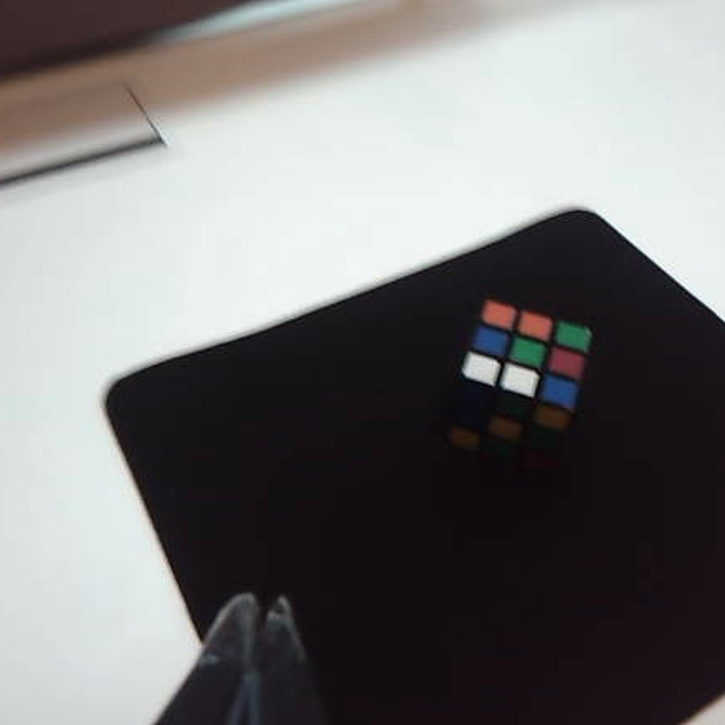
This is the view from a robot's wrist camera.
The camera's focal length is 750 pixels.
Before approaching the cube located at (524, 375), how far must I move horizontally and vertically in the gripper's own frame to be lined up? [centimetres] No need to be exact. 10 cm right / 12 cm down
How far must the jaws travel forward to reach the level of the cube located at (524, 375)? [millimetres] around 250 mm
